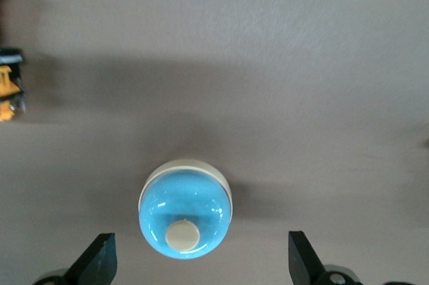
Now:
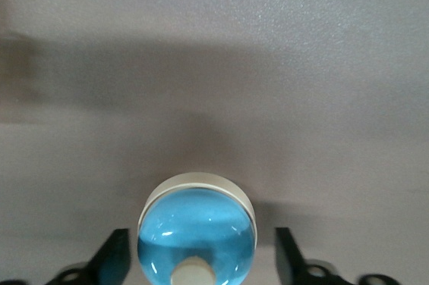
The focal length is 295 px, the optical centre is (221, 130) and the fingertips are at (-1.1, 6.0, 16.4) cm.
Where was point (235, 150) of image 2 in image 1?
[214, 141]
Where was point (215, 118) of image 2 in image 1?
[198, 116]
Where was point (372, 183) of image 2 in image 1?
[320, 164]
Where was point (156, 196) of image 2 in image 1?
[153, 177]
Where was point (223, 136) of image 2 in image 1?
[205, 130]
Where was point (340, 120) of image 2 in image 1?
[294, 116]
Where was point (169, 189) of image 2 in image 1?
[163, 171]
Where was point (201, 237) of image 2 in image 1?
[189, 206]
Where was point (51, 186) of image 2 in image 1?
[68, 173]
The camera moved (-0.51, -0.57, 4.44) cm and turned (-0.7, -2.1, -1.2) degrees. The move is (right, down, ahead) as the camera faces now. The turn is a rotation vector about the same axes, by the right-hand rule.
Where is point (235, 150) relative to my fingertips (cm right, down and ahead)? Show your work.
In image 1: (214, 141)
Lens distortion: small
Without the rotation = (214, 141) rotated by (0.7, 2.1, 1.2) degrees = (225, 137)
Shift in y = 137 − 150 = -13 px
Pixels from centre = 137 − 130 = 7 px
Depth = (focal length × move down − pixels from centre × move ahead) ÷ shift = (295 × (-0.57) − 7 × 4.44) ÷ (-13) = (-168.15 − 31.08) ÷ (-13) = -199.23 ÷ (-13) = 15.3 cm
Right of the camera = (x − centre x) × depth ÷ focal length = (235 − 221) × 15.3 ÷ 295 = 0.7 cm
Down from the camera = (y − centre y) × depth ÷ focal length = (150 − 130) × 15.3 ÷ 295 = 1.0 cm
From the fingertips = (right, down, depth) − fingertips = (0.7, 1.0, 15.3) − (-1.1, 6.0, 16.4) = (1.8, -5.0, -1.1) cm
Between the fingers? no
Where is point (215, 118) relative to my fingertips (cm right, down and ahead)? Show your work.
In image 1: (198, 116)
Lens distortion: small
Without the rotation = (198, 116) rotated by (0.7, 2.1, 1.2) degrees = (209, 112)
Shift in x = 209 − 215 = -6 px, too small to triangulate
Estimated depth ≈ 14.7 cm
Right of the camera = (x − centre x) × depth ÷ focal length = (215 − 221) × 14.7 ÷ 295 = -0.3 cm
Down from the camera = (y − centre y) × depth ÷ focal length = (118 − 130) × 14.7 ÷ 295 = -0.6 cm
From the fingertips = (right, down, depth) − fingertips = (-0.3, -0.6, 14.7) − (-1.1, 6.0, 16.4) = (0.8, -6.6, -1.7) cm
Between the fingers? no
